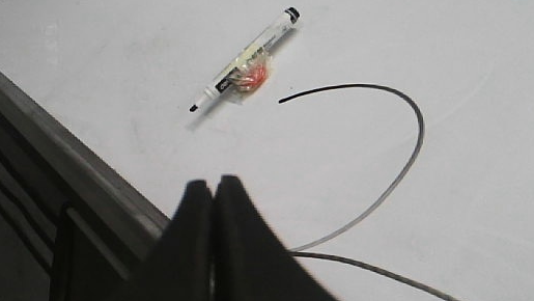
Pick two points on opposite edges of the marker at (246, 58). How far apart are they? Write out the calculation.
True size ~ 13.7 cm
Edges: (190, 111), (296, 11)
Apparent size = sqrt((296 - 190)**2 + (111 - 11)**2) = 146 px
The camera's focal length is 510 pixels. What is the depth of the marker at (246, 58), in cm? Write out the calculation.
Distance = focal length * true size / apparent size = 510 * 13.7 / 146 = 47.9 cm
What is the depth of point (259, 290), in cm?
7.1
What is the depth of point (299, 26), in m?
0.492
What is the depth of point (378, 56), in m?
0.423
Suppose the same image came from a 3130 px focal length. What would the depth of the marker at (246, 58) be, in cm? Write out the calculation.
Distance = focal length * true size / apparent size = 3130 * 13.7 / 146 = 293.7 cm
